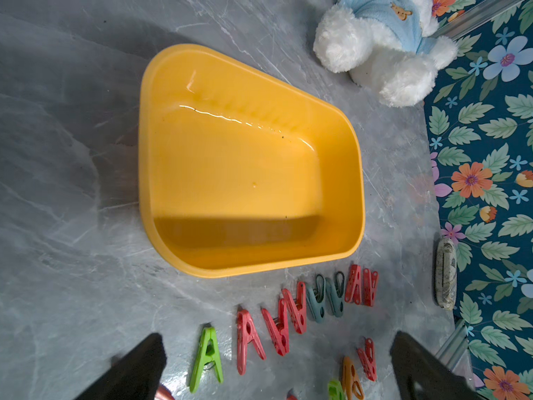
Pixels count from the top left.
### Work out how much the end effector should move sideways and vertically to point at the red plastic clothespin at pixel (367, 355). Answer in millimeters. Digits only. Use signs: + is right and down.
(133, 268)

### Determine the lateral and vertical displacement of the end effector required to align it with the green clothespin at pixel (208, 352) in the gripper frame. Answer in millimeters. Digits only. Count right and down as positive.
(-71, 125)

### How much reach is still needed along the approach axis to get level with the green clothespin at pixel (208, 352)? Answer in millimeters. Digits only.
80

